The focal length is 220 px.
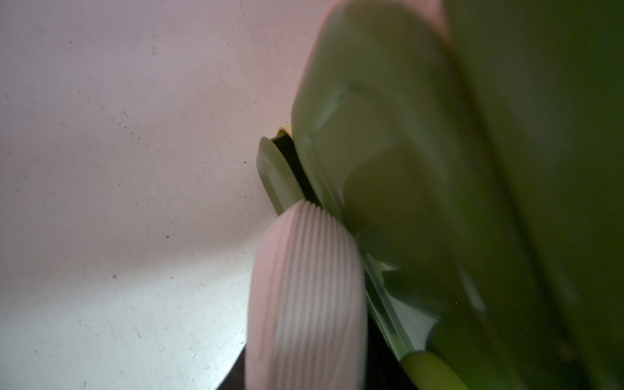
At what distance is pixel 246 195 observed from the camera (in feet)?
0.54

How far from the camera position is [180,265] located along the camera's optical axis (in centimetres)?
14.7

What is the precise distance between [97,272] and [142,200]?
0.05 m

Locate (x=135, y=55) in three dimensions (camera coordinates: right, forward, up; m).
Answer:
(-0.121, 0.148, 0.087)

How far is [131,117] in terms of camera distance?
145 millimetres

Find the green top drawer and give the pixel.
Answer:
[439,169]

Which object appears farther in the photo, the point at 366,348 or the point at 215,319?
the point at 215,319

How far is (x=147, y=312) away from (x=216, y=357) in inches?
2.12

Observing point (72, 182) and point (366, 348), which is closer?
point (366, 348)

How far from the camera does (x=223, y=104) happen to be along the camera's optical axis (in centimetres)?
16.3

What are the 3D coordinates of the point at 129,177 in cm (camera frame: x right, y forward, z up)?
(-11.9, 14.2, 0.9)

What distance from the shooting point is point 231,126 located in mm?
163

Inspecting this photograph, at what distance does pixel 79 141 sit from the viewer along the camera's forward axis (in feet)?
0.45

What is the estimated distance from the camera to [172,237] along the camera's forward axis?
147 millimetres

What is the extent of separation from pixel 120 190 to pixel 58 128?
1.90 inches

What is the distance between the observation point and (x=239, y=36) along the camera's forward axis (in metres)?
0.17

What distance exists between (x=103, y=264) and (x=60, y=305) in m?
0.03

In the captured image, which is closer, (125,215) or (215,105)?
(125,215)
